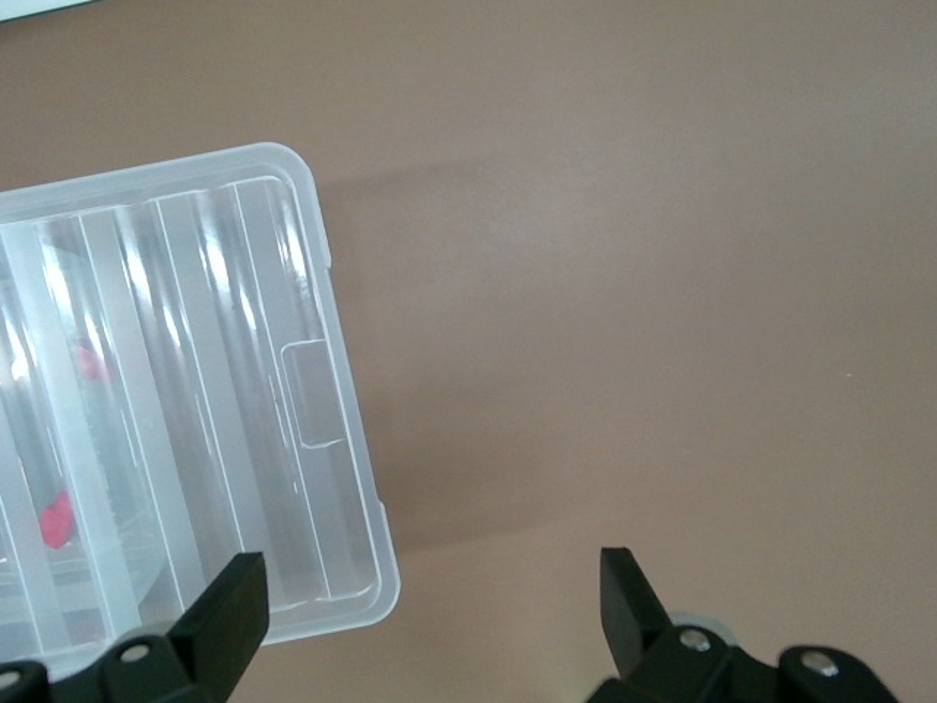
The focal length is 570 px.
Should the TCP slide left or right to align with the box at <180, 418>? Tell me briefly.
Left!
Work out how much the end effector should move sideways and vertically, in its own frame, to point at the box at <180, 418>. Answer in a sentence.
Move the gripper 231 millimetres left and 30 millimetres down.
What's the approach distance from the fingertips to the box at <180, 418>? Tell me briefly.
310 millimetres.
